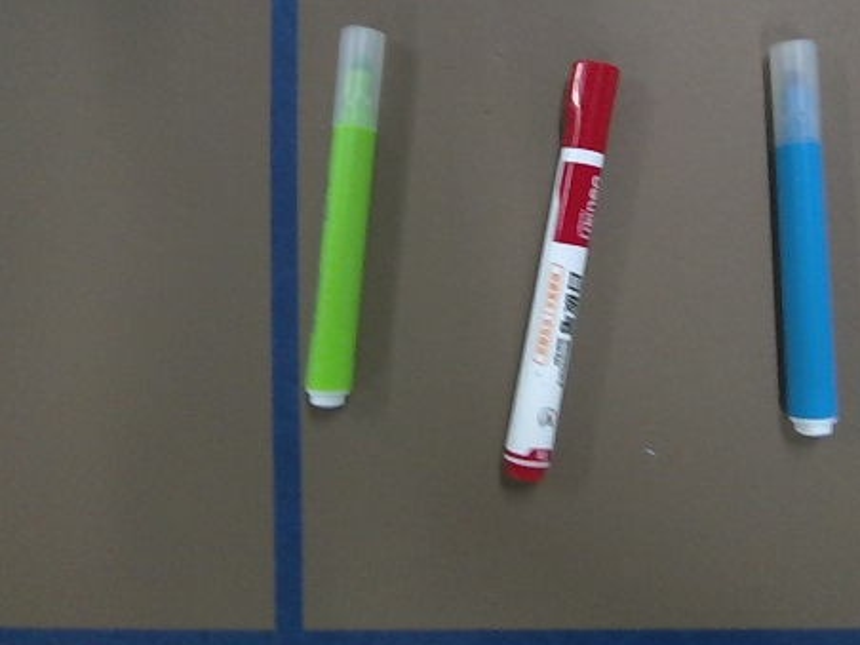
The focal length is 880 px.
> I'd like the real length of the blue pen, please.
Options: 6.1 centimeters | 2.8 centimeters | 13.3 centimeters
13.3 centimeters
> Judging by the image, how wide do you think the blue pen is?
1.6 centimeters.
> Distance from the blue pen at x=805, y=282 to the red marker at x=594, y=78?
Options: 9.9 centimeters | 19.6 centimeters | 5.0 centimeters | 2.5 centimeters
9.9 centimeters
> The red marker — depth?
Options: 50.4 centimeters | 30.3 centimeters | 10.9 centimeters | 18.2 centimeters
30.3 centimeters
> camera to the blue pen distance pls
Options: 29.3 centimeters | 17.2 centimeters
29.3 centimeters
